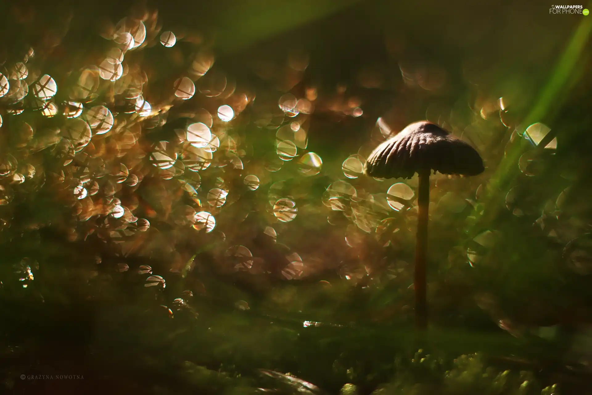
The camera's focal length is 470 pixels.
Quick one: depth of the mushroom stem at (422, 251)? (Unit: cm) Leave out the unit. 8.7
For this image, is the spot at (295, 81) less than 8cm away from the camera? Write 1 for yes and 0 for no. 0
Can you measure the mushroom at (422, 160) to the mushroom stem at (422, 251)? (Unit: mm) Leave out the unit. 17
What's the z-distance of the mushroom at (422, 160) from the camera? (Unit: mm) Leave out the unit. 83
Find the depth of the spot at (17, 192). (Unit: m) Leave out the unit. 0.086
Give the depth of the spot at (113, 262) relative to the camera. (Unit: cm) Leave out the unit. 8.5
